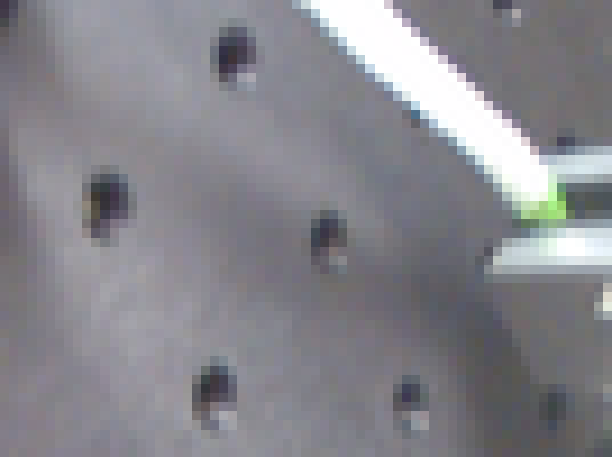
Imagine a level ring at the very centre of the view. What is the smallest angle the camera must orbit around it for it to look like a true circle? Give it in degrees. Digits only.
35
